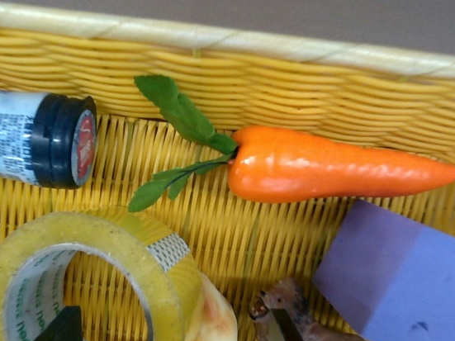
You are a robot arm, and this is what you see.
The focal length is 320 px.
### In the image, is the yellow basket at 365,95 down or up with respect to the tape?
up

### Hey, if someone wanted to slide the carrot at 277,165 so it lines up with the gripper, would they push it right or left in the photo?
left

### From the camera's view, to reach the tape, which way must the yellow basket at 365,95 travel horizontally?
left

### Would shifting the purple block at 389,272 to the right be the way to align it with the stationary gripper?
no

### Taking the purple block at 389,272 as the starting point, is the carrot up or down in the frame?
up

